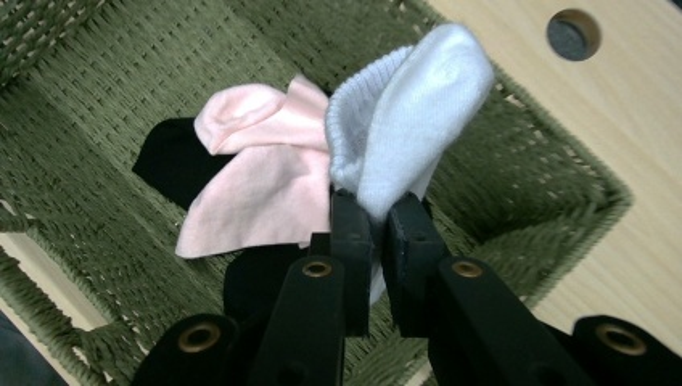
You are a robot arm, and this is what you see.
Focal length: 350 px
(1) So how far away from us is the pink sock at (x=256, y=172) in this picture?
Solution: 10.0 inches
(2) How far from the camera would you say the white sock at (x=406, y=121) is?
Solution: 3.5 inches
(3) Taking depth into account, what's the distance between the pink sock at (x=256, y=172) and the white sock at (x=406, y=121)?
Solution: 7.2 inches
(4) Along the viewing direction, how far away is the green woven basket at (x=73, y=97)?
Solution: 11.7 inches
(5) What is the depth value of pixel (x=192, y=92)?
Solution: 11.7 inches
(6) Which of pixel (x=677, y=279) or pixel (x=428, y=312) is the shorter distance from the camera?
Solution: Pixel (x=428, y=312)
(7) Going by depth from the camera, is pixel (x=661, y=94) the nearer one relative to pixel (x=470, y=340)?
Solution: No
